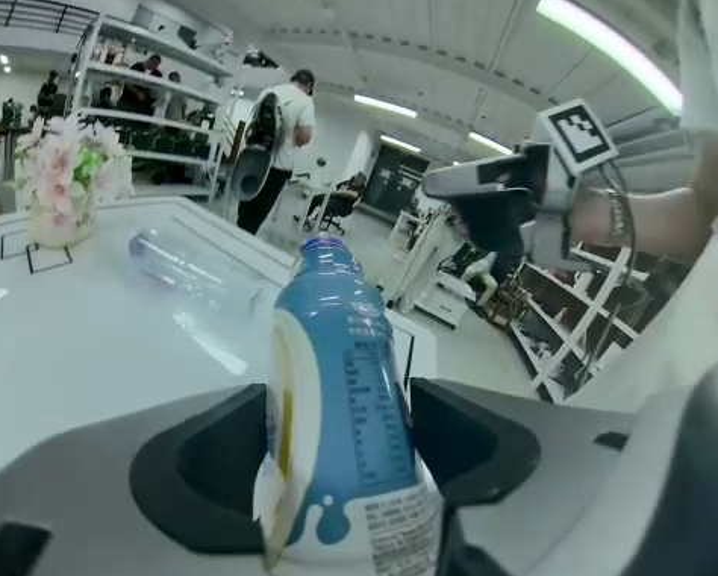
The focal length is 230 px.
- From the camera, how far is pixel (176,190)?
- Somewhere near 228.4 cm.
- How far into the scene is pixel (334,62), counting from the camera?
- Somewhere near 288.5 cm.
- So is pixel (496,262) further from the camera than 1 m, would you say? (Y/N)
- Y
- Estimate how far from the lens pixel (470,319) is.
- It's roughly 299.9 cm from the lens.
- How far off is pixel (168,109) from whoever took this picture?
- Close to 220.4 cm.
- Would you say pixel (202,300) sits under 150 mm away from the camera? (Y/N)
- N
